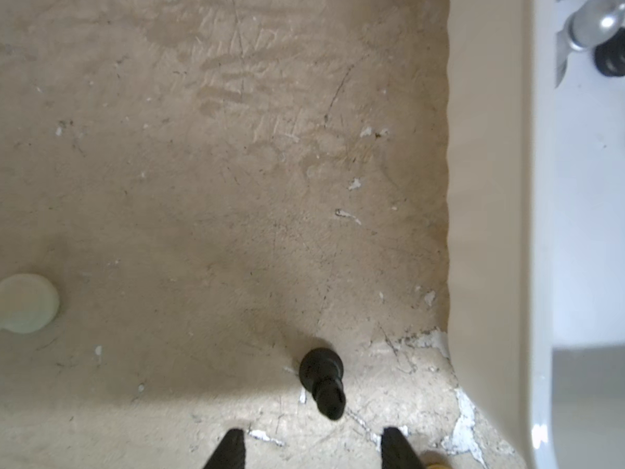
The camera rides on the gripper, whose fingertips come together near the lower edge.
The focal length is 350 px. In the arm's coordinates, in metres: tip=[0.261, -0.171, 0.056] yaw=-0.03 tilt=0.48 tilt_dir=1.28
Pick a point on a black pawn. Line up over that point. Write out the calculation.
Black pawn: at (321, 382)
Going straight down, the gripper lands at: (303, 390)
Offset right in the picture ≈ 0.005 m
Offset up in the picture ≈ 0.007 m
Picture right, in the arm's axes = (cos(yaw), sin(yaw)) = (cos(-0.03), sin(-0.03)) = (1.000, -0.030)
Picture up, in the arm's axes = (-sin(yaw), cos(yaw)) = (0.030, 1.000)
Move = offset right × picture right + offset up × picture up = 0.005 × (1.000, -0.030) + 0.007 × (0.030, 1.000) = (0.005, 0.007) m
Goal = tip + move = (0.261, -0.171) + (0.005, 0.007) = (0.266, -0.164) m
Distance to move = √(0.005² + 0.007²) = 0.009 m
Already lined up (within 0.02 m)? 0.009 < 0.02, so yes
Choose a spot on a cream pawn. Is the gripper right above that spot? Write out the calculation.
Cream pawn: at (5, 304)
Going straight down, the gripper lands at: (303, 390)
Offset right in the picture ≈ -0.095 m
Offset up in the picture ≈ 0.035 m
Picture right, in the arm's axes = (cos(yaw), sin(yaw)) = (cos(-0.03), sin(-0.03)) = (1.000, -0.030)
Picture up, in the arm's axes = (-sin(yaw), cos(yaw)) = (0.030, 1.000)
Move = offset right × picture right + offset up × picture up = -0.095 × (1.000, -0.030) + 0.035 × (0.030, 1.000) = (-0.094, 0.038) m
Goal = tip + move = (0.261, -0.171) + (-0.094, 0.038) = (0.167, -0.133) m
Distance to move = √((-0.094)² + 0.038²) = 0.101 m
Lined up (within 0.02 m)? 0.101 ≥ 0.02, so no
